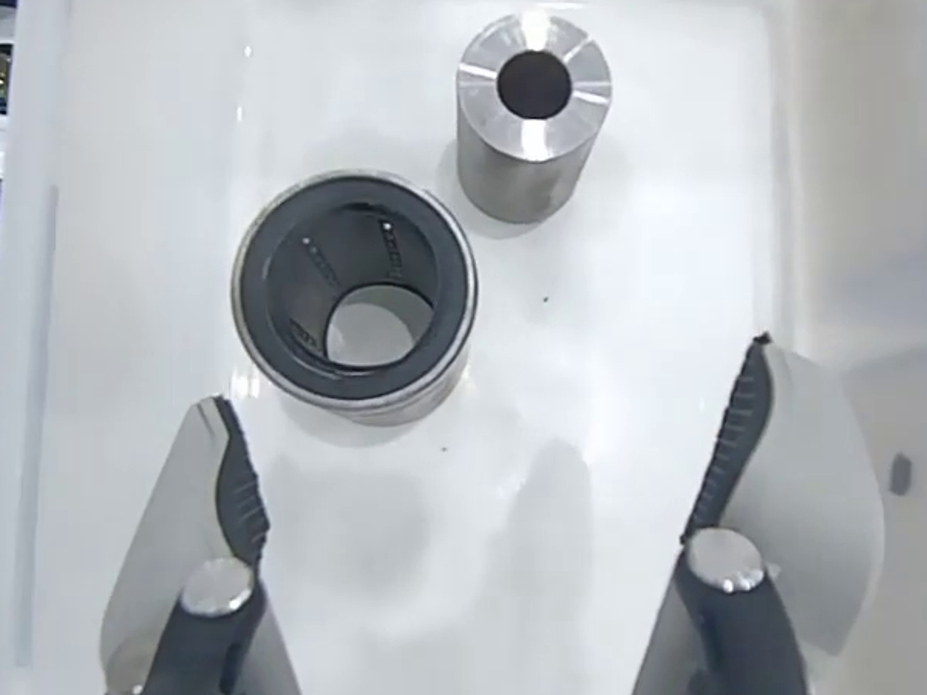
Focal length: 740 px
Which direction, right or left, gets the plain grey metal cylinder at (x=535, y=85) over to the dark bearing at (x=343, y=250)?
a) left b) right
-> a
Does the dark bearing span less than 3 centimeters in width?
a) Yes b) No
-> b
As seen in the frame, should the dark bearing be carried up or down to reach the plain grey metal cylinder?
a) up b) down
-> a
